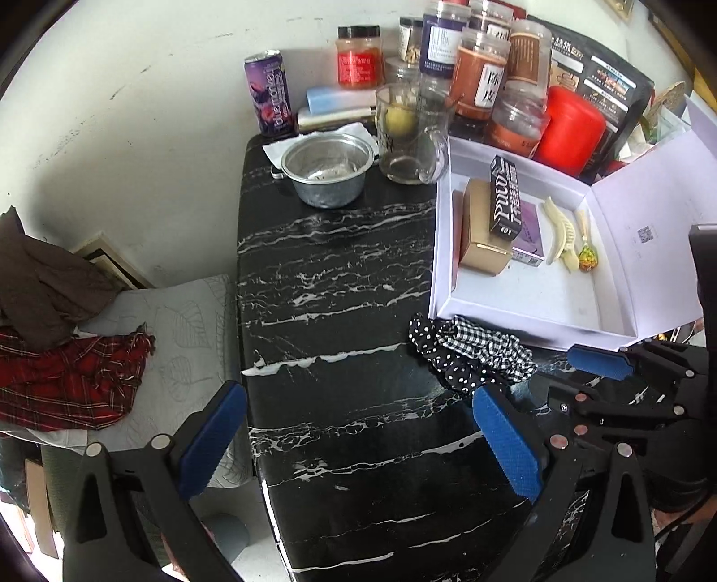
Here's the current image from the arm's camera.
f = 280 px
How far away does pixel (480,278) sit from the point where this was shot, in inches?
It's about 9.8 in away.

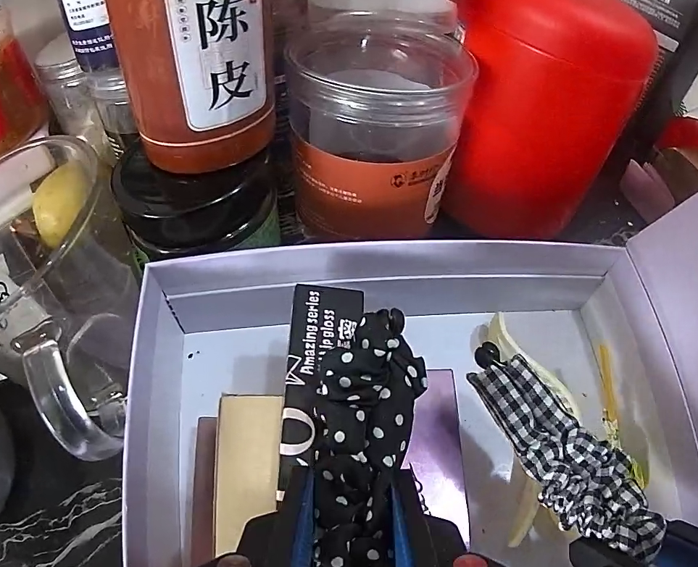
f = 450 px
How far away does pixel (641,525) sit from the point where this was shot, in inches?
It's about 4.2 in away.

